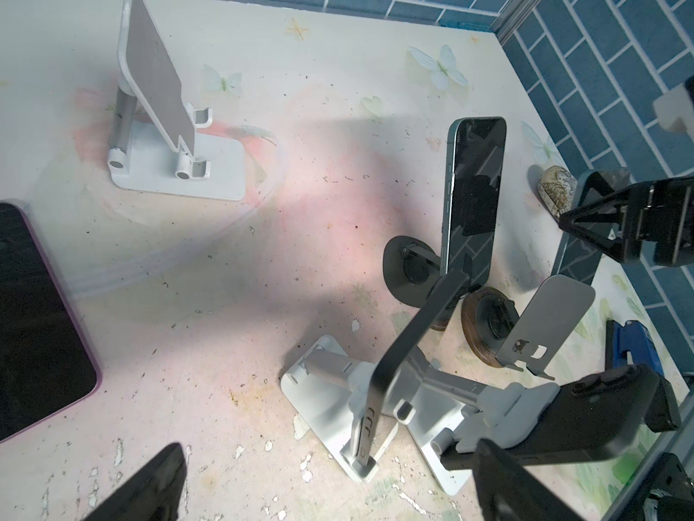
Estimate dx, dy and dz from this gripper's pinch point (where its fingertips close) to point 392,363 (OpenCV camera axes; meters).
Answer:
(0.024, -0.021, 0.021)

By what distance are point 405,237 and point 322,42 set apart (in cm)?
28.4

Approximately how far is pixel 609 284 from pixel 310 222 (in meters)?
0.528

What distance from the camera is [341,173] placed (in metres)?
0.360

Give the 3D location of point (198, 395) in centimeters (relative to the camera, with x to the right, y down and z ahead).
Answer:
(-11.9, 10.1, 21.9)

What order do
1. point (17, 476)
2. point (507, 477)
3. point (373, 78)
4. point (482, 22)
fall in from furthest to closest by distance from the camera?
point (482, 22) > point (373, 78) > point (17, 476) > point (507, 477)

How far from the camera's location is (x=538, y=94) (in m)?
0.664

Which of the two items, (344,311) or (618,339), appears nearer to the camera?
(344,311)

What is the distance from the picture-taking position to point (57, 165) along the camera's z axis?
23.4cm

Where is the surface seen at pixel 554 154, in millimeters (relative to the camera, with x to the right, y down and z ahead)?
(386, -181, 592)

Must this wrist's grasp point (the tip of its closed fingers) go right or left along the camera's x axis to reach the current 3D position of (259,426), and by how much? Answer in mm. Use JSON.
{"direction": "left", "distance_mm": 66}

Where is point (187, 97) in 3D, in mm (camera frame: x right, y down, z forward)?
(-168, -157, 308)

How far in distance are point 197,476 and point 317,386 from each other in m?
0.109

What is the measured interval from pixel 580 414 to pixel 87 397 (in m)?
0.317

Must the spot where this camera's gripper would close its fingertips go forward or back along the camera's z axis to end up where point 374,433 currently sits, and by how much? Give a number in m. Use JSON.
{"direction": "forward", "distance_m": 0.054}

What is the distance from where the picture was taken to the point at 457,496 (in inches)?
11.09

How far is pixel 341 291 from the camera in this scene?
30.5 centimetres

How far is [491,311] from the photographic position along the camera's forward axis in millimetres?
368

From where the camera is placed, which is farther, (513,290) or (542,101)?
(542,101)

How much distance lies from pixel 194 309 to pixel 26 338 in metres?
0.107

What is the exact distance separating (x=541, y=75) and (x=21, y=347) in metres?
0.871

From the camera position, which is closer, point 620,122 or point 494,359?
point 494,359

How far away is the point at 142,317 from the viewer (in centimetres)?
22.1

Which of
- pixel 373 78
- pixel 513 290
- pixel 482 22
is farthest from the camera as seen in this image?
pixel 482 22

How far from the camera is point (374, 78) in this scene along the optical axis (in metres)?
0.449

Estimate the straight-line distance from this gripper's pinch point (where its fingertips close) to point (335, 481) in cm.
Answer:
19.2

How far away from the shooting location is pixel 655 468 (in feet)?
1.357
